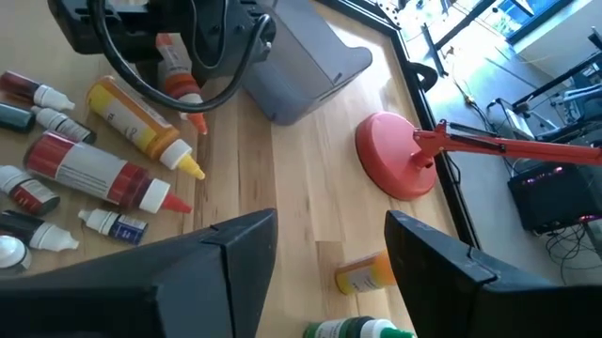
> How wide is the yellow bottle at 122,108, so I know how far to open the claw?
Around 3.3 cm across.
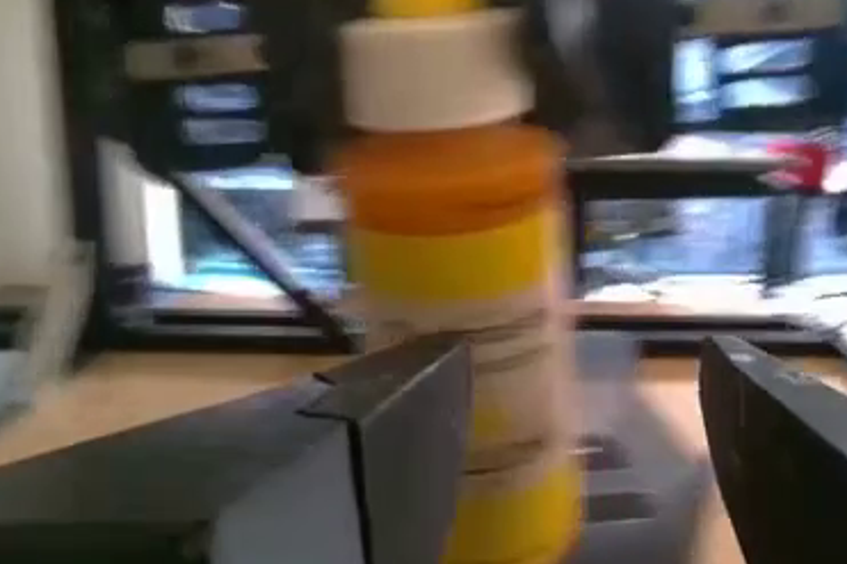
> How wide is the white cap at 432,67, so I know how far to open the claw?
Around 1.5 cm across.
